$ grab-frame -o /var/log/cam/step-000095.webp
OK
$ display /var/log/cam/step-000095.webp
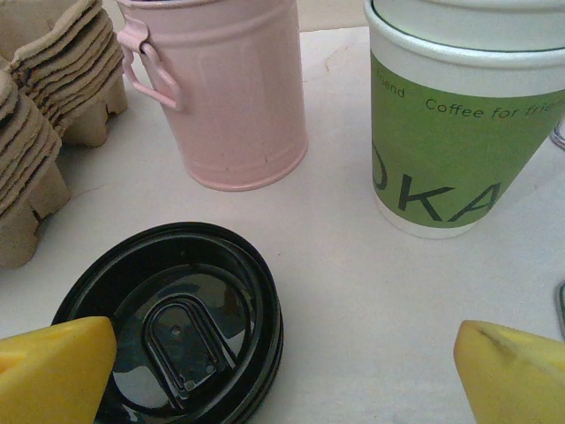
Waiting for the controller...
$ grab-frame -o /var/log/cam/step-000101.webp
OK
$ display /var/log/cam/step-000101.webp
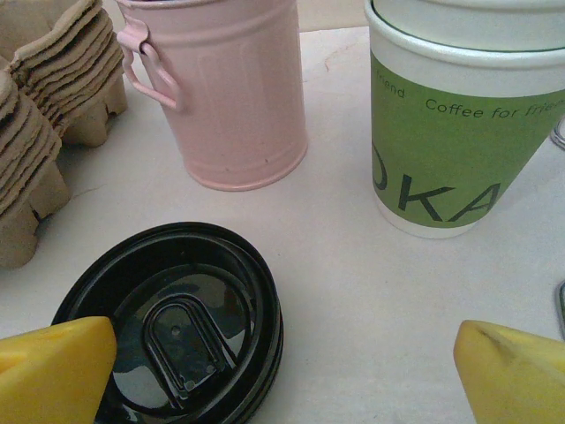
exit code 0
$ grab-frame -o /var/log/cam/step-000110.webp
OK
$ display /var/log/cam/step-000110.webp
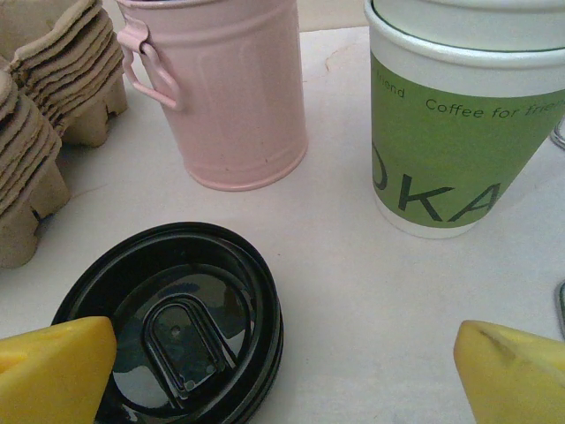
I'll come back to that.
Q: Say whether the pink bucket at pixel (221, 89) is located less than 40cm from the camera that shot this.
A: yes
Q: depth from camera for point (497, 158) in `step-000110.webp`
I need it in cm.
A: Roughly 13.4cm from the viewpoint.
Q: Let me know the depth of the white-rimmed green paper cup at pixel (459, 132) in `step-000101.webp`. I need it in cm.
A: Roughly 12.6cm.
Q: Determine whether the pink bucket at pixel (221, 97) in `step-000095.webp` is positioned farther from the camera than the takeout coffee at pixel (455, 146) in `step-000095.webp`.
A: yes
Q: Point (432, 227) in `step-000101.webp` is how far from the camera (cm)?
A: Looks like 17.9cm.
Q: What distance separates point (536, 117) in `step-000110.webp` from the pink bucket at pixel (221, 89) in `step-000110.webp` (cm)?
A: Somewhere around 13.1cm.
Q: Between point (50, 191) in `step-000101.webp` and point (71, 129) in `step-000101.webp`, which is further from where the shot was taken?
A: Point (71, 129) in `step-000101.webp` sits farther back.
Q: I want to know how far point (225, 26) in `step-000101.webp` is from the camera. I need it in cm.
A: The camera is 14.8cm from point (225, 26) in `step-000101.webp`.
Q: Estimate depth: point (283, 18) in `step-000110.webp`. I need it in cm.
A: 16.8cm or so.
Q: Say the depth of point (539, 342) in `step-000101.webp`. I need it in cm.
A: Depth: 7.6cm.
